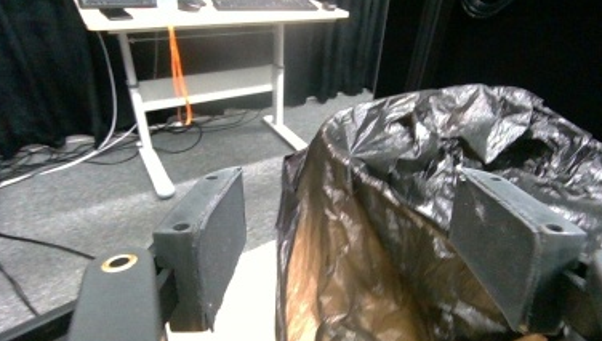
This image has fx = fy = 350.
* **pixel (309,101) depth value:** 249.0 cm.
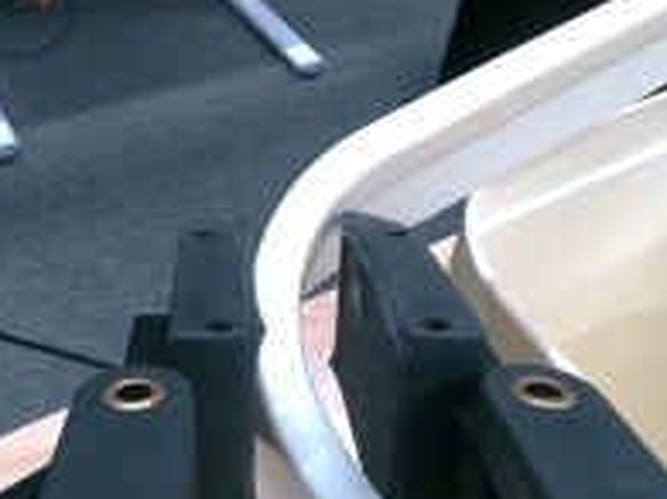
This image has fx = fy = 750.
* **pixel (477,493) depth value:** 7.6 cm.
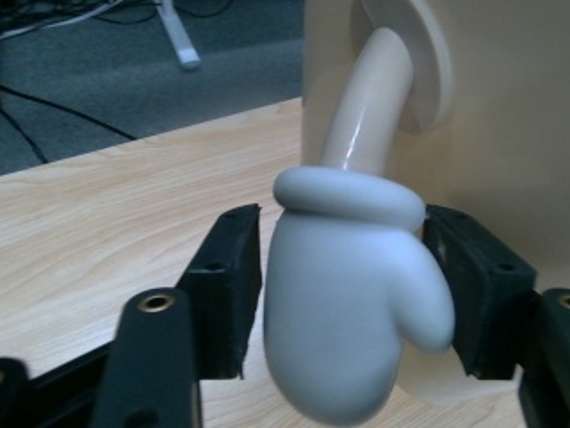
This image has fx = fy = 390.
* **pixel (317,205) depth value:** 8.3 cm.
